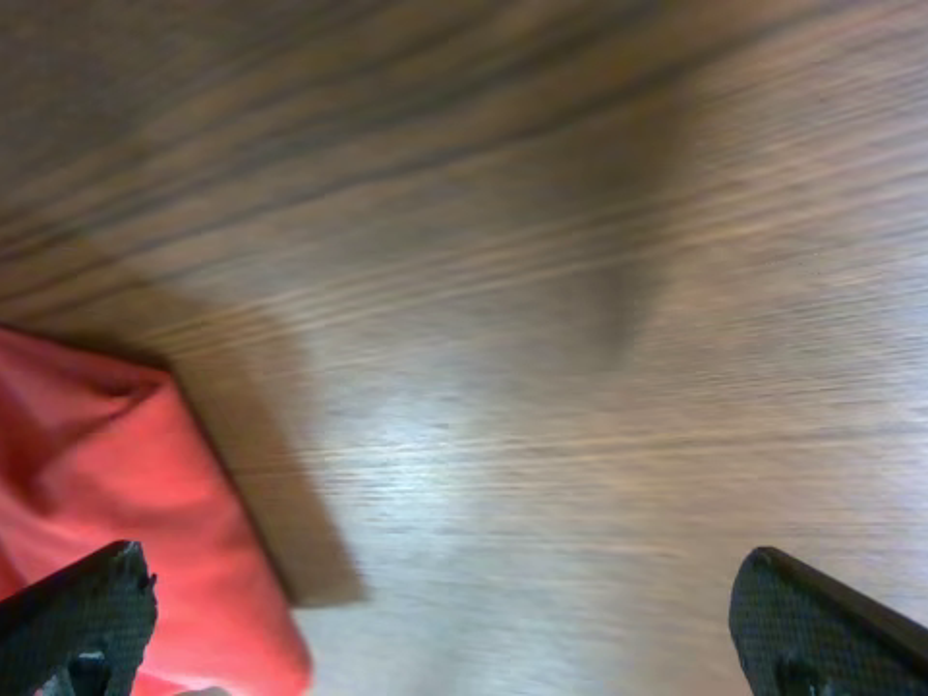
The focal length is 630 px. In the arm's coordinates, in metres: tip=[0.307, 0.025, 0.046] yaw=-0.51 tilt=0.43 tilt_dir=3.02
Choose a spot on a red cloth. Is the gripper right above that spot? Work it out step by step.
Red cloth: pixel (20, 455)
Where the gripper would land: (544, 372)
Gap right in the picture ≈ -0.144 m
Gap up in the picture ≈ -0.047 m
Picture right, in the arm's axes = (cos(yaw), sin(yaw)) = (cos(-0.51), sin(-0.51)) = (0.873, -0.488)
Picture up, in the arm's axes = (-sin(yaw), cos(yaw)) = (0.488, 0.873)
Move = gap right * picture right + gap up * picture up = -0.144 * (0.873, -0.488) + (-0.047) * (0.488, 0.873) = (-0.149, 0.029) m
Goal = tip + move = (0.307, 0.025) + (-0.149, 0.029) = (0.158, 0.054) m
Length of the move = sqrt((-0.149)^2 + 0.029^2) = 0.152 m
Lined up (within 0.02 m)? 0.152 >= 0.02, so no
